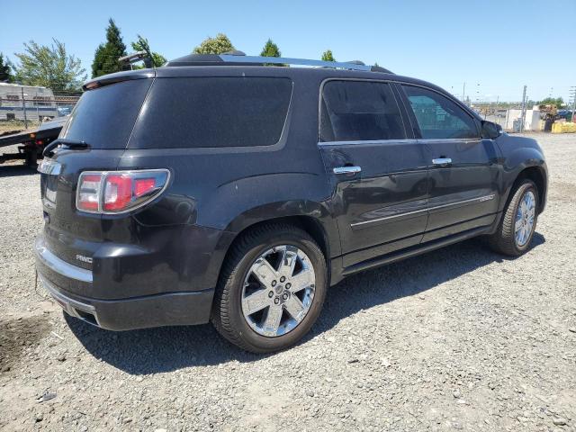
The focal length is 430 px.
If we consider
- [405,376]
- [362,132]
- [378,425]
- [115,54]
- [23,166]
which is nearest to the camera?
[378,425]

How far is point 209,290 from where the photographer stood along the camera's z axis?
8.27ft

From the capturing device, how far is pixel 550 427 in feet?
7.18

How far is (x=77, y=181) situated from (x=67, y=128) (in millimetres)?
789

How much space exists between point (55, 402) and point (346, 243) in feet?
6.70

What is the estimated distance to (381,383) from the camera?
2.54m

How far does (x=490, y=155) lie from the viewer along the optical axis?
4234 mm

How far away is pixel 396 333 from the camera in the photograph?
10.2 ft

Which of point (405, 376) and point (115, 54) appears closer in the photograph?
point (405, 376)

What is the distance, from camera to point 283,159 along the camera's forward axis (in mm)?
2746

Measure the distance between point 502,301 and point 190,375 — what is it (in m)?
2.62

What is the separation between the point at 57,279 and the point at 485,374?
264 centimetres

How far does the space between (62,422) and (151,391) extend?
46 centimetres

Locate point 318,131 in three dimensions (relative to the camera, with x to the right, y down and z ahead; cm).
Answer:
(21, -58, 297)

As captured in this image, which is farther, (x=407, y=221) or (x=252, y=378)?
(x=407, y=221)

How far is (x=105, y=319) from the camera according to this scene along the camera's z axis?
2.38 m

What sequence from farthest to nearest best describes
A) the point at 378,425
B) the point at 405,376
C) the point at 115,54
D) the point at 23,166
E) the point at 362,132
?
the point at 115,54 → the point at 23,166 → the point at 362,132 → the point at 405,376 → the point at 378,425

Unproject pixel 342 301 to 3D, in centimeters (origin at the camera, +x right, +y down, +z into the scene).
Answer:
(46, 73, 363)

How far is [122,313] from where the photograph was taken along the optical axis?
2.38m

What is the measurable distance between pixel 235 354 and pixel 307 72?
202 cm

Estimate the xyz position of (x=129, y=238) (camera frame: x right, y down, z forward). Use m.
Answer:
(-0.85, 0.12, 2.29)

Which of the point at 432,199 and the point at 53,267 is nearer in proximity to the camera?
the point at 53,267

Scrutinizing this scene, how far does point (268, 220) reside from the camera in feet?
8.88
